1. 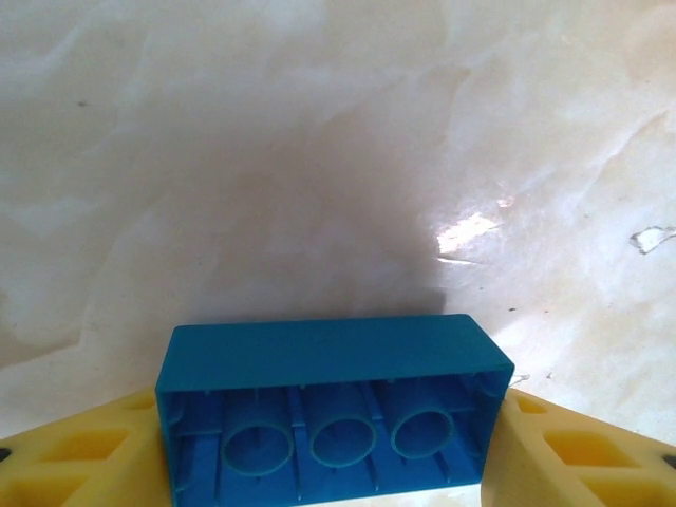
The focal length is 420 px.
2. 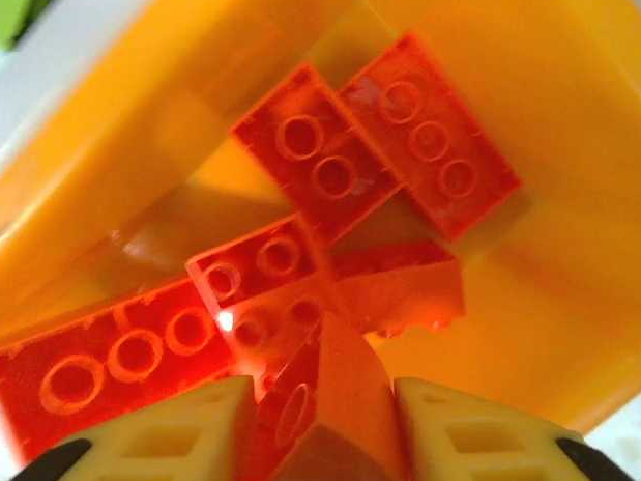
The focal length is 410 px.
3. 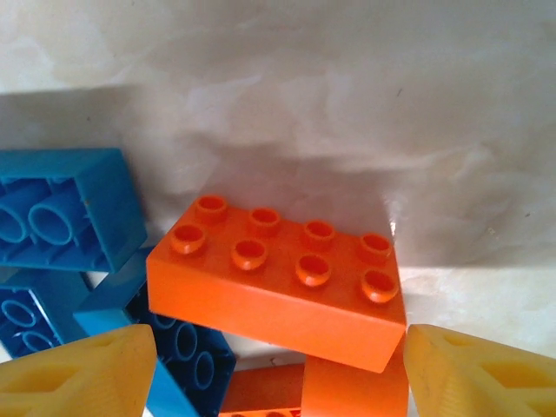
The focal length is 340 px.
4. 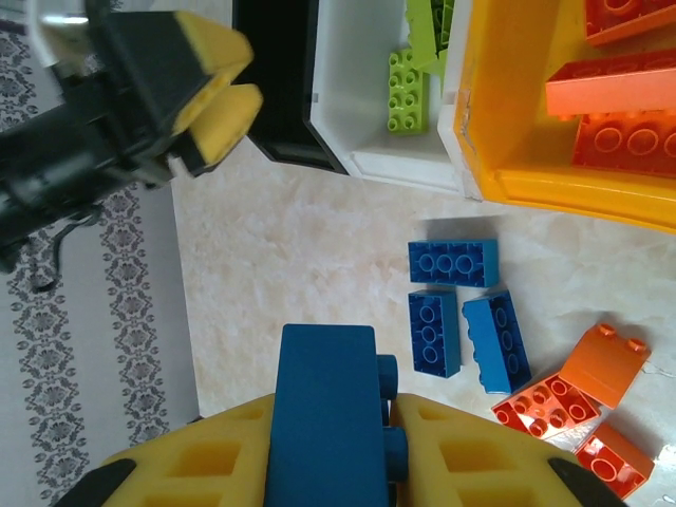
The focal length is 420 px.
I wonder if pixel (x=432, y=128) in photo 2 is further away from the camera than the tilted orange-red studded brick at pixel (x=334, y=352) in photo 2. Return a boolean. true
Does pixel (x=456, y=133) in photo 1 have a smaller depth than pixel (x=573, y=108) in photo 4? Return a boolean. true
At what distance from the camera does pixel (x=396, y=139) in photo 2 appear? approx. 5.4 inches
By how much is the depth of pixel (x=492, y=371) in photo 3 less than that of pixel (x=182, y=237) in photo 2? 3.3 inches
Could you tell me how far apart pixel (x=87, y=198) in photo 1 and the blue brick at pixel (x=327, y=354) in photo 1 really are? approx. 2.1 inches
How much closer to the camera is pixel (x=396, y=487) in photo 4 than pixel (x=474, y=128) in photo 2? 2.3 inches
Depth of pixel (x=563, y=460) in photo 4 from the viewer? approx. 2.5 inches
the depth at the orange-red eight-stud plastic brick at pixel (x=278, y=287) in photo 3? approx. 3.2 inches
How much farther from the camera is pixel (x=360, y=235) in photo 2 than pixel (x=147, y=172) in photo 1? 3.1 inches
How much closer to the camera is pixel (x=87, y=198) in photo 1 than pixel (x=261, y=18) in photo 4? 11.8 inches
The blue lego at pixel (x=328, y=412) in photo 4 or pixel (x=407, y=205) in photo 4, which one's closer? the blue lego at pixel (x=328, y=412) in photo 4
